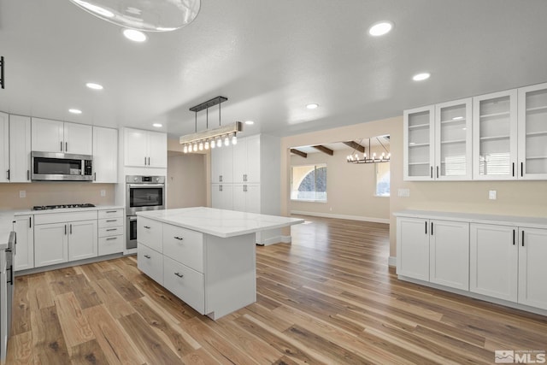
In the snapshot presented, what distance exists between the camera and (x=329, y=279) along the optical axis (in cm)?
346

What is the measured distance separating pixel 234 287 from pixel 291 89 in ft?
7.14

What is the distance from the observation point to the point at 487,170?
3066 millimetres

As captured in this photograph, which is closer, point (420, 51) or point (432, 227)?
point (420, 51)

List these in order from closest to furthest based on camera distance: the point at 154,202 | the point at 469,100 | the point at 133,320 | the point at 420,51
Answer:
the point at 420,51 → the point at 133,320 → the point at 469,100 → the point at 154,202

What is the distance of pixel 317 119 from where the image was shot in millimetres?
4152

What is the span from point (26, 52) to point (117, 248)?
3431 millimetres

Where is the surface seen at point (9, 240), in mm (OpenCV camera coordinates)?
(-1921, 423, 1881)

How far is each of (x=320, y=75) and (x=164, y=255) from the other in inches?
103

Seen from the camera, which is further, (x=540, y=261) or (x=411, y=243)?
(x=411, y=243)

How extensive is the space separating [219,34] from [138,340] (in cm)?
247

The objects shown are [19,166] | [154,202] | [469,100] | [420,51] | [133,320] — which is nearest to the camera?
[420,51]

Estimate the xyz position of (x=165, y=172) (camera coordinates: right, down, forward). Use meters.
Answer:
(-2.17, -0.21, 5.18)

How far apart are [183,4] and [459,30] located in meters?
1.82

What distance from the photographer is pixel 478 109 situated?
10.0 feet

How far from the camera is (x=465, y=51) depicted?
2006mm

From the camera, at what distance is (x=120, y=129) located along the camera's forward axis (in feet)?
15.4

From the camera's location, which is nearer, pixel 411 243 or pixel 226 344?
pixel 226 344

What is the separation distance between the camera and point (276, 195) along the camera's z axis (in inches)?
223

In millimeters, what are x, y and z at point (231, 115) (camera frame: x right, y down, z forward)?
(-629, -992, 3842)

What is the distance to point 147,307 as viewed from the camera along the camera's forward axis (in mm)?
2701

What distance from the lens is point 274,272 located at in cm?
377

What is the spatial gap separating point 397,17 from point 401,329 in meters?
2.45
